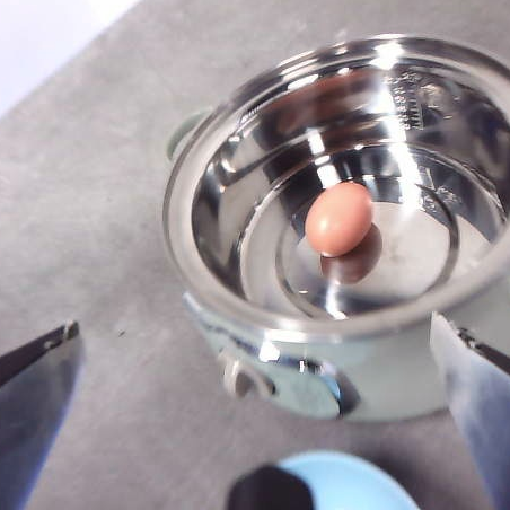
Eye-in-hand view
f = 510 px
Which is nearer the fingertip pads, the steamer located at (367, 318) or the brown egg located at (339, 219)?

The closer one is the steamer.

